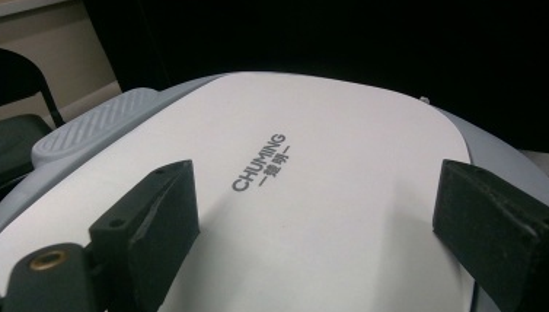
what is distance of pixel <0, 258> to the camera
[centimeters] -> 9.1 cm
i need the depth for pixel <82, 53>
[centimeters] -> 159.5 cm
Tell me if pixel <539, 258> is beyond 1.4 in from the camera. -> yes
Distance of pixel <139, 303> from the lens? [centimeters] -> 6.6 cm
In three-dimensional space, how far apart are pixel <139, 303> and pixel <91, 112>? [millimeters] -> 134 mm
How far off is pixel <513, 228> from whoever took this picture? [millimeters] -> 65 mm
